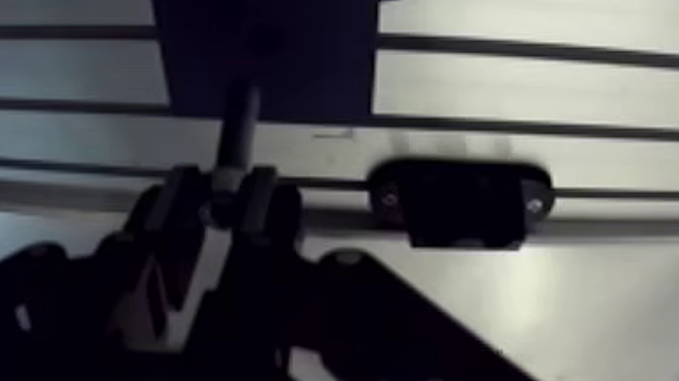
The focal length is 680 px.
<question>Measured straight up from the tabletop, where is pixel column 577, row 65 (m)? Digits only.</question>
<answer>0.000</answer>
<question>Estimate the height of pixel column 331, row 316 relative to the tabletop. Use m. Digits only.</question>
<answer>0.184</answer>
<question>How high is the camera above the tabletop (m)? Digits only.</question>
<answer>0.246</answer>
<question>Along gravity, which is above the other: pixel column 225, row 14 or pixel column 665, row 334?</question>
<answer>pixel column 225, row 14</answer>
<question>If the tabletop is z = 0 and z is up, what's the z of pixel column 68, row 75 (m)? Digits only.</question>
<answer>0.000</answer>
